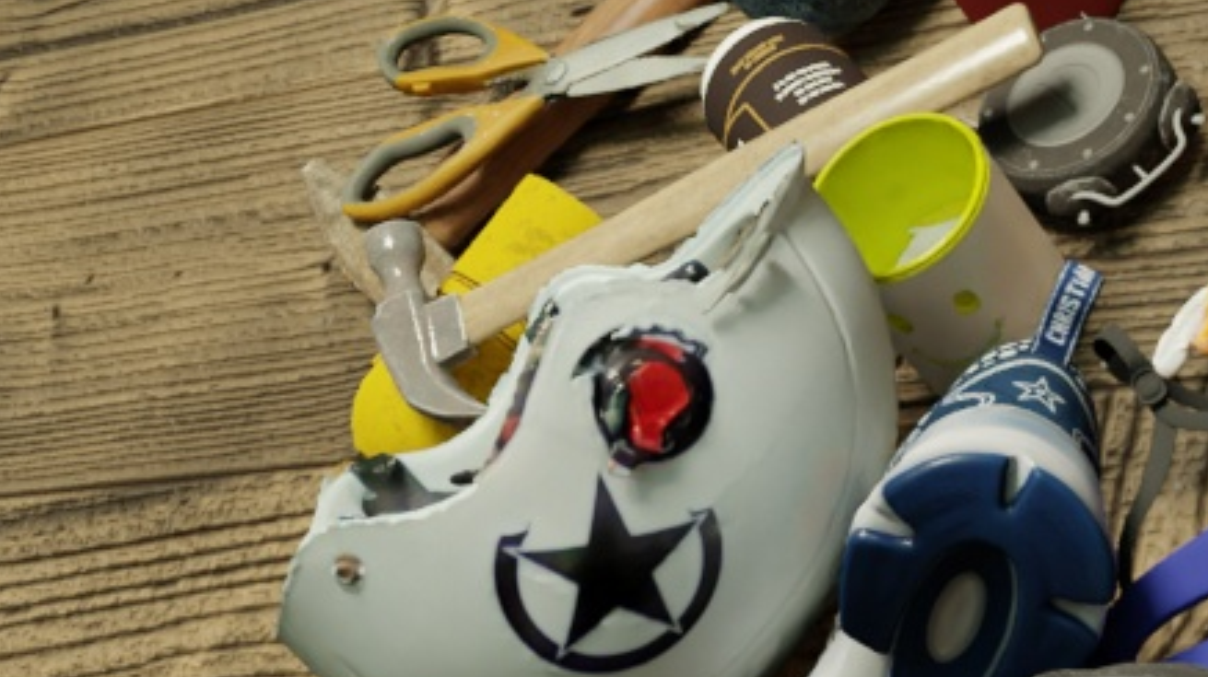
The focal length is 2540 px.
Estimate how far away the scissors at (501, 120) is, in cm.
126.6
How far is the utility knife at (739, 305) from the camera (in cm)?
113.5
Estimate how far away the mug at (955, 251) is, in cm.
105.5
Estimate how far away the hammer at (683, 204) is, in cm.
110.3
